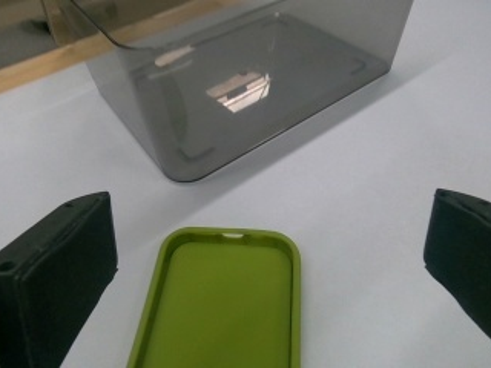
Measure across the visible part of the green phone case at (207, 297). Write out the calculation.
Real size: about 7.6 cm
Endpoints: (148, 297), (299, 297)
Size in pixels = 299 - 148 = 151 px
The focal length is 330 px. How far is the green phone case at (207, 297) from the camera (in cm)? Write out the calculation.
Depth = focal length * real size / size in pixels = 330 * 7.6 / 151 = 16.6 cm
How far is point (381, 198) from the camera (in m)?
0.206
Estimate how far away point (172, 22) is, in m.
0.329
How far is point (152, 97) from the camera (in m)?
0.167
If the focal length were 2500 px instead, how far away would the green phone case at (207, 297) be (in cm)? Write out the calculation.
Depth = focal length * real size / size in pixels = 2500 * 7.6 / 151 = 125.8 cm
